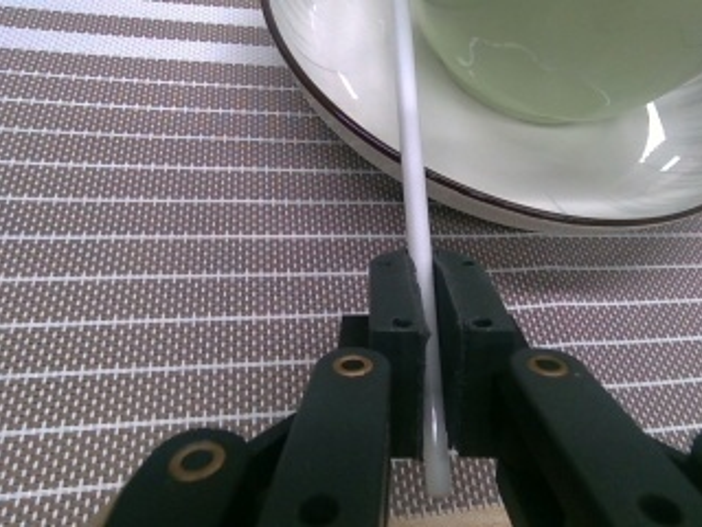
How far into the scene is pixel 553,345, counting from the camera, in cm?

13

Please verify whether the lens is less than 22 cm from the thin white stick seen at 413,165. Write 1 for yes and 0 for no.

1

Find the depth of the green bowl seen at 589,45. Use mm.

120

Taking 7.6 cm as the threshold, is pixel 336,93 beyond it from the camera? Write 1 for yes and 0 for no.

1

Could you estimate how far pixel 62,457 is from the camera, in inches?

4

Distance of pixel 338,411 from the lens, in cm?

6

